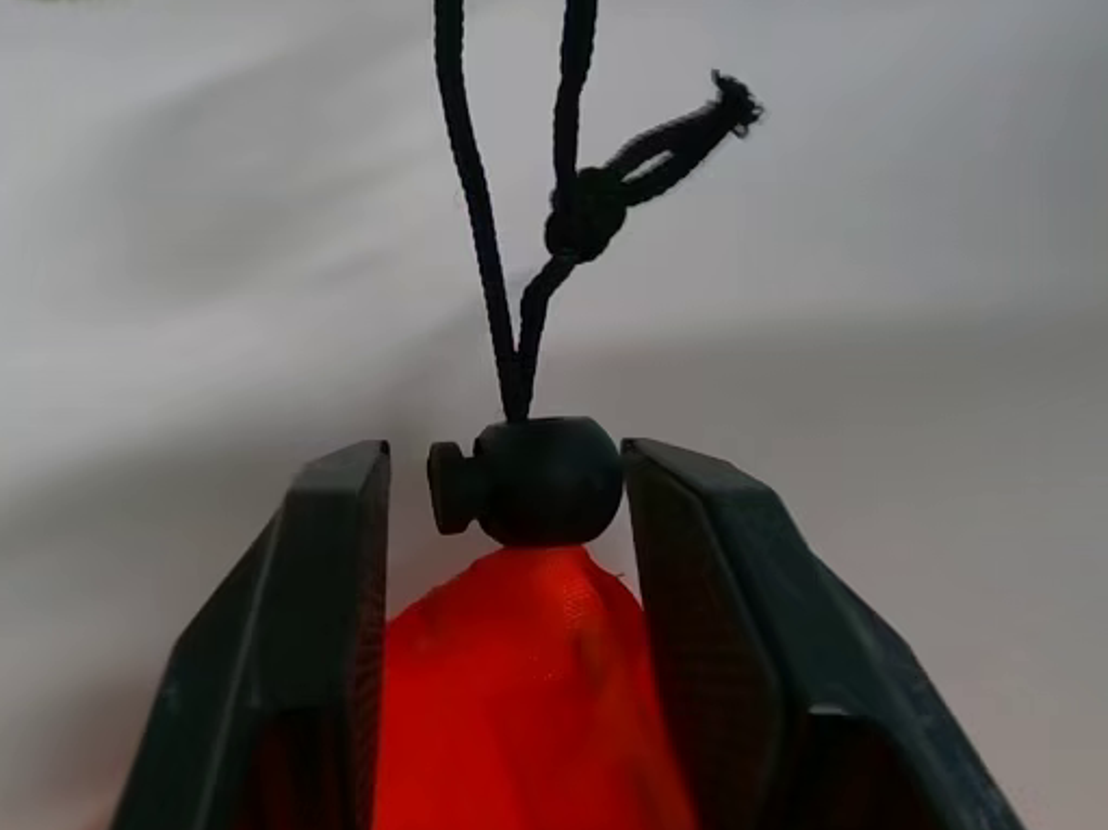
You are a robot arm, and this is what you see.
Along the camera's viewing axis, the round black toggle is 103 mm out.
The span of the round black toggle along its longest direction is 23 mm.
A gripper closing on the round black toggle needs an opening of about 15 mm.
